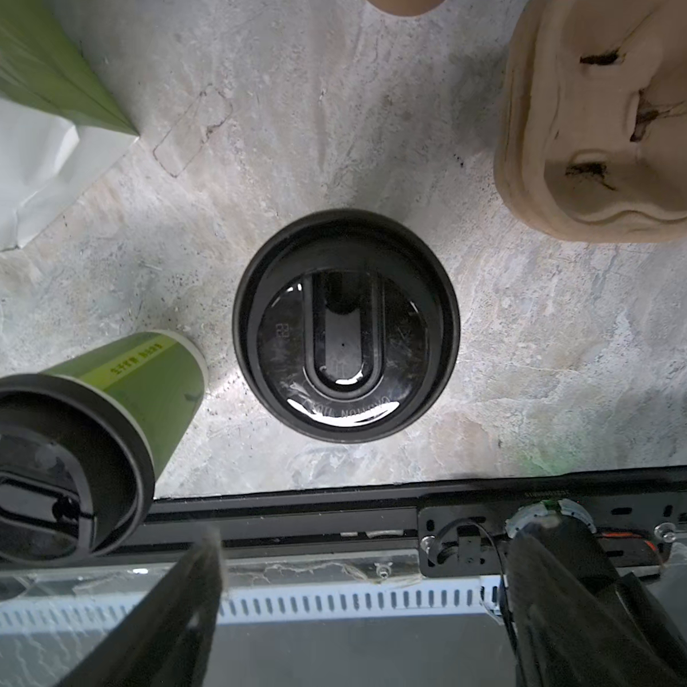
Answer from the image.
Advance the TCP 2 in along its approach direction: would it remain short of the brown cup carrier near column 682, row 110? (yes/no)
yes
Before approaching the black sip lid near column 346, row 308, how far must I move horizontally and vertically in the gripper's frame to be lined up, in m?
0.004 to the left, 0.035 up
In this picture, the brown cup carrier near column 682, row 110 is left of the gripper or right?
right
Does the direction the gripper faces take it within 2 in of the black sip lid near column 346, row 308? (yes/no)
yes
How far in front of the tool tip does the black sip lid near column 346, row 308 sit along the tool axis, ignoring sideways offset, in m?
0.063
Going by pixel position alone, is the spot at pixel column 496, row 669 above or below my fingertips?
below
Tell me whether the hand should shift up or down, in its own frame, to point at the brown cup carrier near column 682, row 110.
up
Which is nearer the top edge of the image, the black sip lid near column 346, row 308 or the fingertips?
the black sip lid near column 346, row 308
